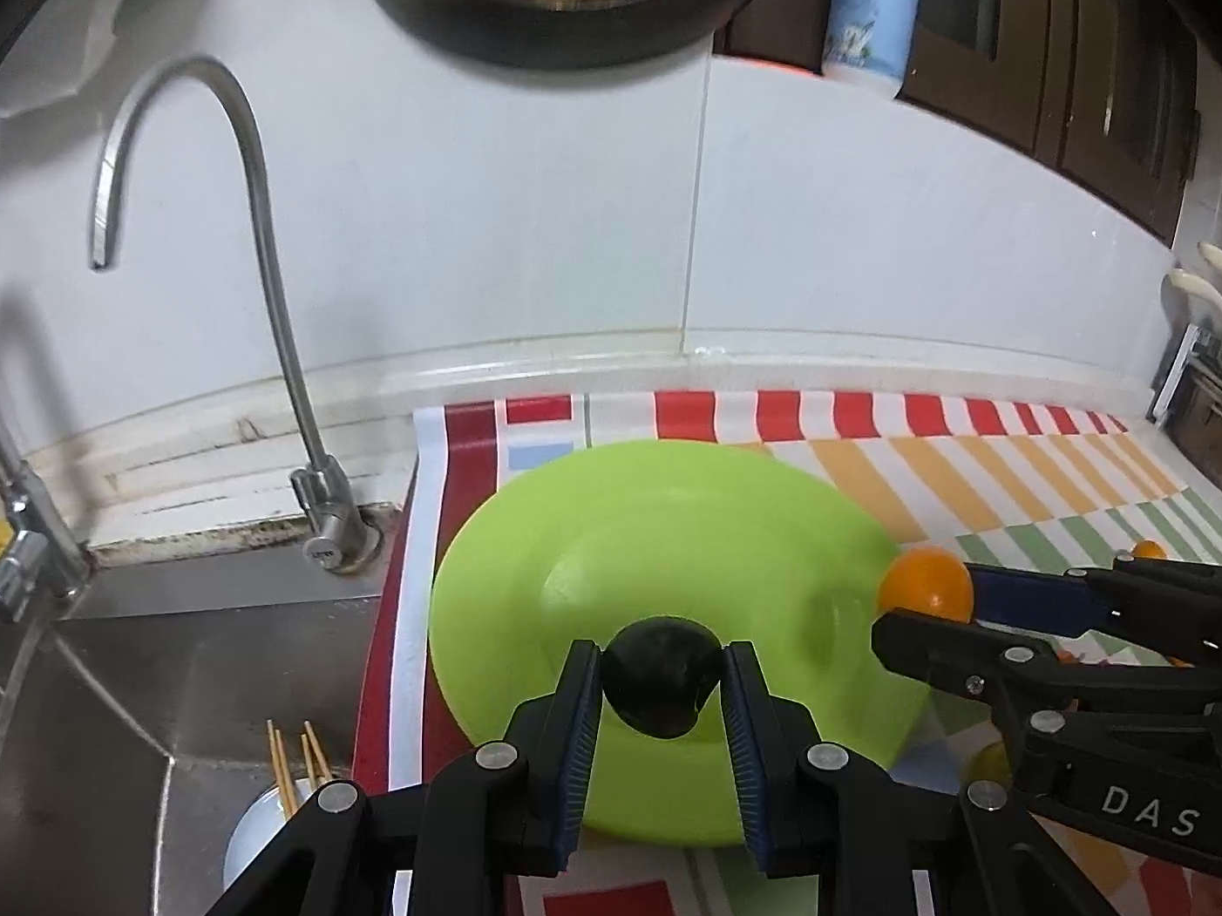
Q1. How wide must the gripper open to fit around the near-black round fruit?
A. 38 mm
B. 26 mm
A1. B

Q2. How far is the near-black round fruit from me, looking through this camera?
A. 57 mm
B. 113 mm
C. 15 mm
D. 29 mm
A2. B

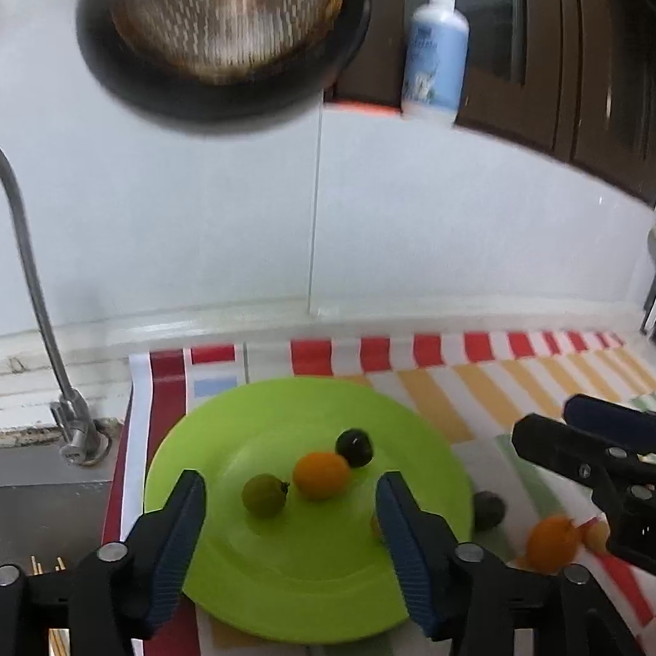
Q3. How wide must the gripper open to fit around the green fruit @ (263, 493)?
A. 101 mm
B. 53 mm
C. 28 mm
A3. C

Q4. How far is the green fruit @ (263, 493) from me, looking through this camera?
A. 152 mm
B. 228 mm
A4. B

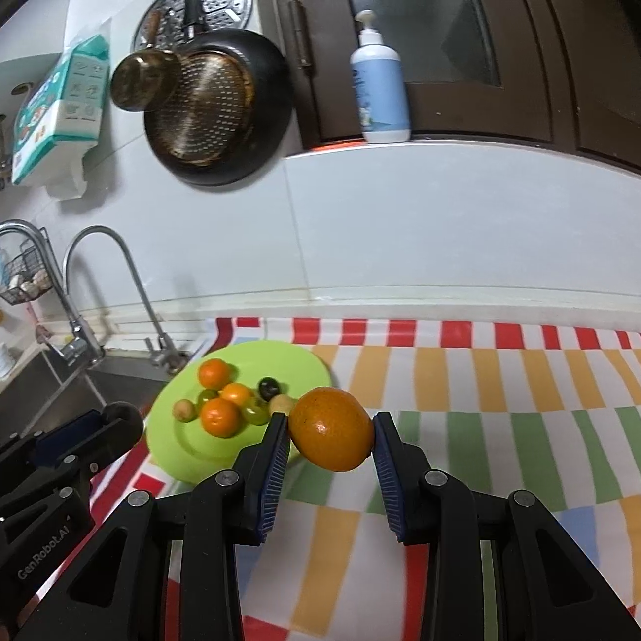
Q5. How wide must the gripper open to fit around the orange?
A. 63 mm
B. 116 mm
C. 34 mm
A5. C

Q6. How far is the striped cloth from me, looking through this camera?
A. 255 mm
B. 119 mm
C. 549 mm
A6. A

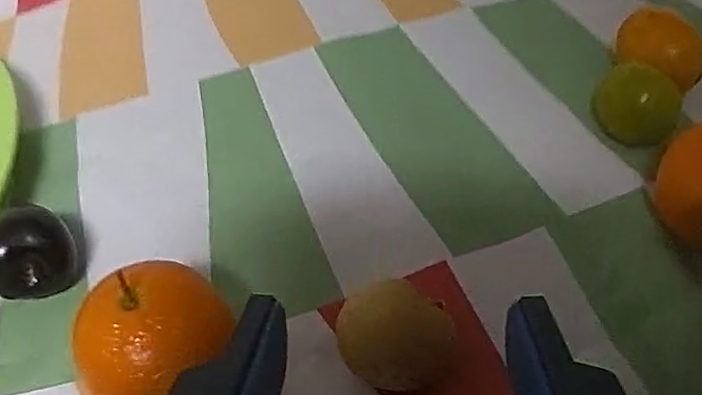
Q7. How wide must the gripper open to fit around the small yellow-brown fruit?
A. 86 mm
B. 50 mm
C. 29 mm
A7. C

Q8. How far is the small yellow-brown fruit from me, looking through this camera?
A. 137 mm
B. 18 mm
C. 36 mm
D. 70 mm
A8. A

